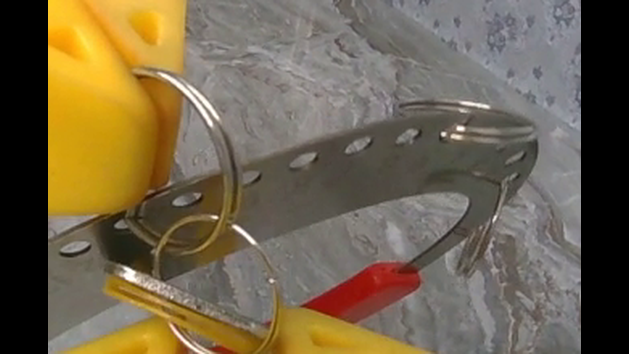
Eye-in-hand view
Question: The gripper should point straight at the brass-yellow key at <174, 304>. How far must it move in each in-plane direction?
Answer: left 0.8 cm, up 1.1 cm

